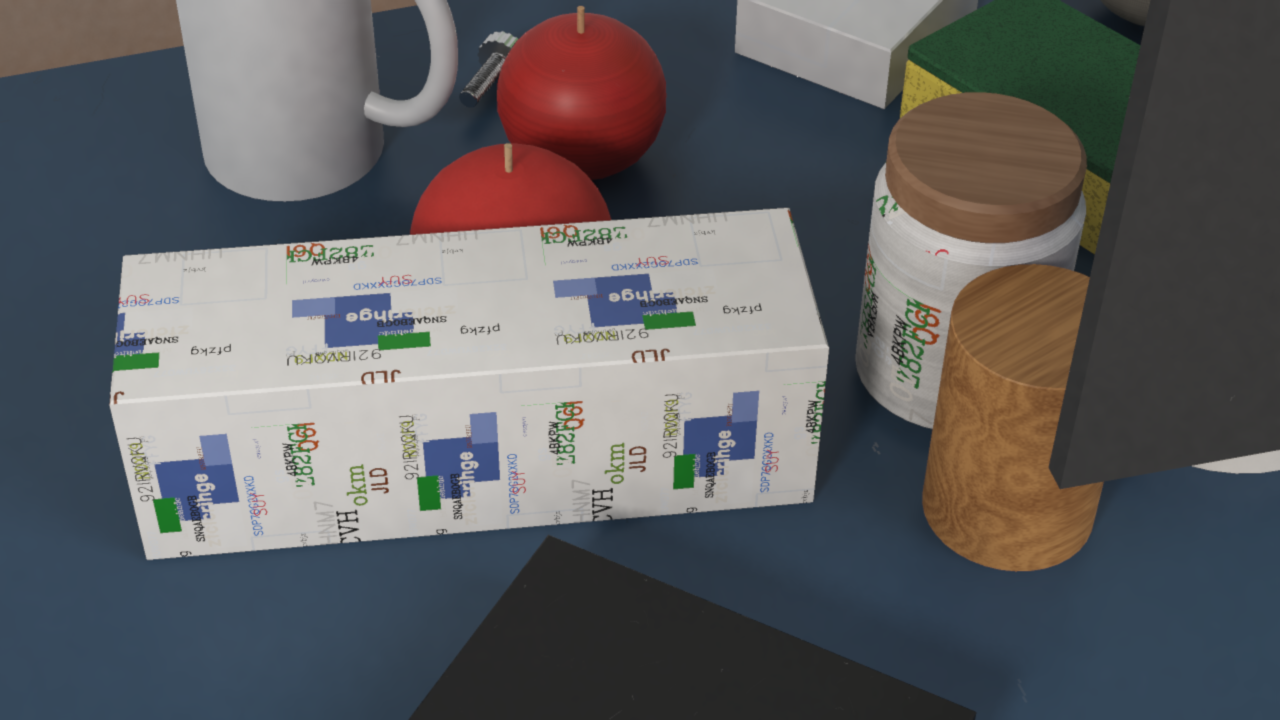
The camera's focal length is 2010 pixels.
Measured across, the box at (466, 381) comes to 9.4 cm.
A straight line from the bolt at (489, 67) to the box at (466, 381) would be 24.0 cm long.
The nearer to the camera, of the bolt and the jar, is the jar.
From where the picture was taken, the box at (466, 381) is about 58.9 cm away.
The estimated depth of the cylinder from the camera is 58.4 cm.
